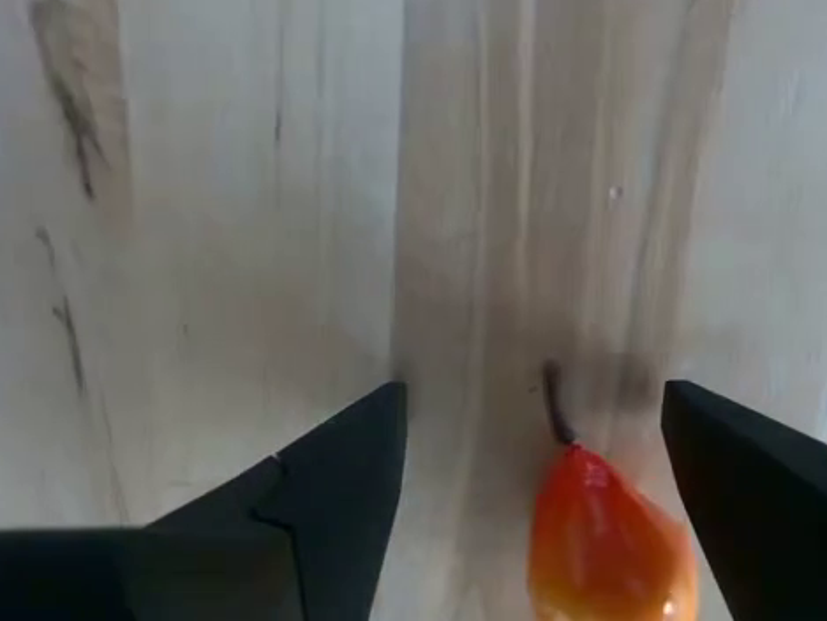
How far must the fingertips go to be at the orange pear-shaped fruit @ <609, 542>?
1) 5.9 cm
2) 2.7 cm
2) 2.7 cm
